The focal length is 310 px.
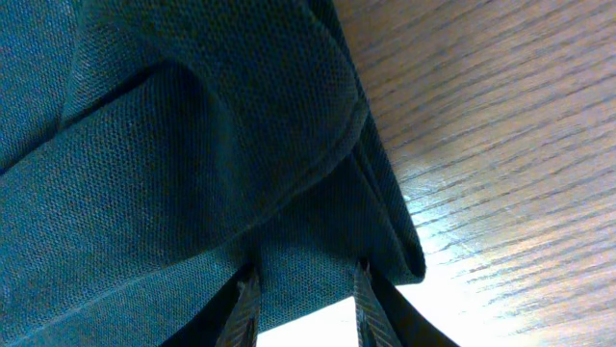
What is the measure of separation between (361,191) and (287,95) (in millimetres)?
33

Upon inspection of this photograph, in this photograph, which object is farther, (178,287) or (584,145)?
(178,287)

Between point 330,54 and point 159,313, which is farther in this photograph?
point 159,313

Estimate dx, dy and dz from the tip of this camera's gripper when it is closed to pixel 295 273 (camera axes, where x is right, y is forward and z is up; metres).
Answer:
(-0.003, 0.000, 0.004)

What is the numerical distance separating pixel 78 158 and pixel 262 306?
6.8 cm

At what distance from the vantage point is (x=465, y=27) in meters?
0.071

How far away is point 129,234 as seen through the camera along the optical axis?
8.7cm

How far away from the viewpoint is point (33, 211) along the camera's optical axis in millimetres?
88

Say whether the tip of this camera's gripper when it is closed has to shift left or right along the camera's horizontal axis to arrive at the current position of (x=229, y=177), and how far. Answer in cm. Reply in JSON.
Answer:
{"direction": "left", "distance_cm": 2.0}

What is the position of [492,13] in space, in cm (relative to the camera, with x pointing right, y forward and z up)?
(4.2, 6.9, 3.5)

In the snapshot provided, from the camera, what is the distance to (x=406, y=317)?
0.207ft

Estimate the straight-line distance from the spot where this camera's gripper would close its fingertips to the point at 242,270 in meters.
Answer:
0.020

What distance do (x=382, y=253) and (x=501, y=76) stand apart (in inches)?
2.18

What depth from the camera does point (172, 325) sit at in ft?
0.356

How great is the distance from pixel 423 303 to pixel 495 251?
2.8cm

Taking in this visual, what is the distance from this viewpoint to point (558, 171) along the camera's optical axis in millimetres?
83

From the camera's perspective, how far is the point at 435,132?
81mm

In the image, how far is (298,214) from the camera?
0.288 feet

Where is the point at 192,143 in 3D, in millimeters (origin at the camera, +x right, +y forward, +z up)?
(-29, 81, 8)

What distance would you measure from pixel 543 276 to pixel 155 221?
11.7cm

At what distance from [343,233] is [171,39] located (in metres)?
0.065

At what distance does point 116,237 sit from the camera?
0.087m

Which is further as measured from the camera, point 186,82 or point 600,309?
point 600,309

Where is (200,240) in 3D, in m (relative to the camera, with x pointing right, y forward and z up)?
(-0.030, 0.089, -0.019)
